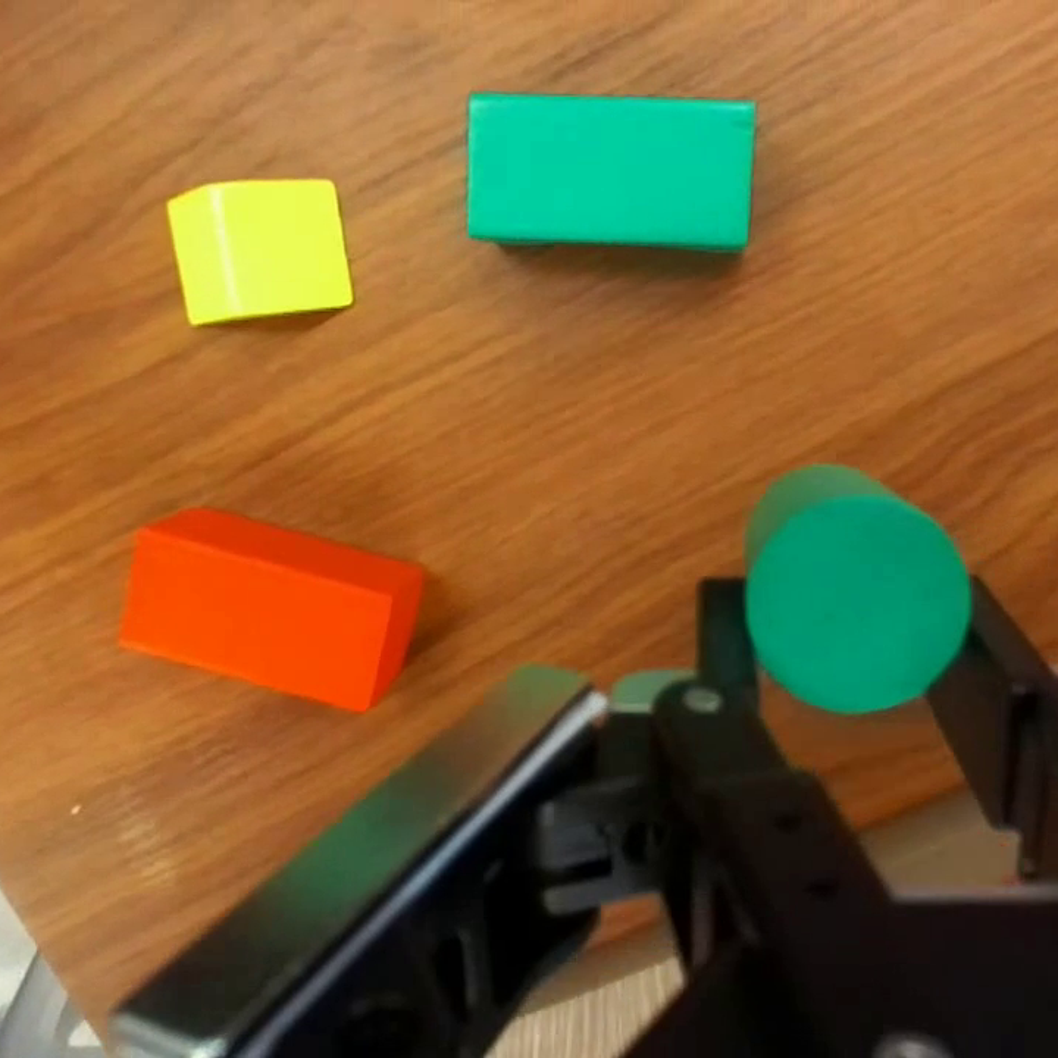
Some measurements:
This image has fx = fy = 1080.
> Which border of the image, left or right, is nearer to the green cylinder at (860, 601)?
Right
> Moving your eyes upward from the bottom of the picture, which do you hit first: the yellow wedge or the red block at (244, 619)?
The red block
> With a gradient filter shading the lower part of the frame, which of the yellow wedge or the red block at (244, 619) receives heavier shading?
The red block
> Which side of the frame, right or left, is free of the yellow wedge?
Right
> Trimming the picture from its right side, which would disappear sooner: the green cylinder at (860, 601) or the red block at (244, 619)?
The green cylinder
